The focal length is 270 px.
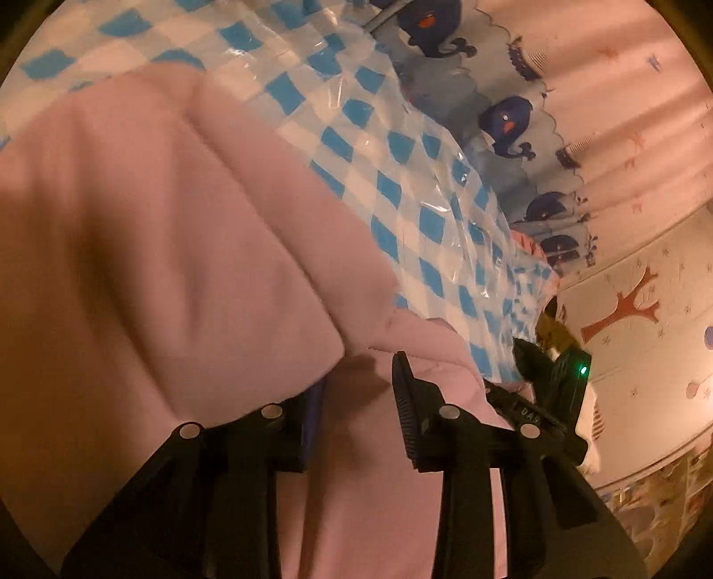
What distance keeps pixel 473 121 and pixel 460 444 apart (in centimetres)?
91.1

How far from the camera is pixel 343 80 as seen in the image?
0.369 m

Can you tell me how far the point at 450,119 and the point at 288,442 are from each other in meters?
0.951

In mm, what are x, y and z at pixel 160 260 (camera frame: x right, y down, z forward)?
(-79, -12, 93)

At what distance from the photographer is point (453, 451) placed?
60 mm

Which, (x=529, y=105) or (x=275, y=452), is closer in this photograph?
(x=275, y=452)

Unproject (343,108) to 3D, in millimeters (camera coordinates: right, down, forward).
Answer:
(-16, -296, 380)

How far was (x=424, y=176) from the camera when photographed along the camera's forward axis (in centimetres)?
47.4

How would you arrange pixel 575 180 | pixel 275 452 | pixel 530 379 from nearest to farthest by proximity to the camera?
pixel 275 452
pixel 530 379
pixel 575 180

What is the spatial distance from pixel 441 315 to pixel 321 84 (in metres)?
0.388

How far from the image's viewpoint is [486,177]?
0.877 m

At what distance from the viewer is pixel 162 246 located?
9.4cm

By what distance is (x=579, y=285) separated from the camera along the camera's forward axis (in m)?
1.369

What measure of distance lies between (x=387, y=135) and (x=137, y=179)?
0.445m

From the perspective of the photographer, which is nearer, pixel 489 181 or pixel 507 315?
pixel 507 315

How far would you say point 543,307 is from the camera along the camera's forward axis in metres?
1.207

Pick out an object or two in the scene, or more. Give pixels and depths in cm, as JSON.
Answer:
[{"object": "large pink garment", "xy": [170, 250], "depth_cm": 9.7}]

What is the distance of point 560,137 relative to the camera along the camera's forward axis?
657 mm
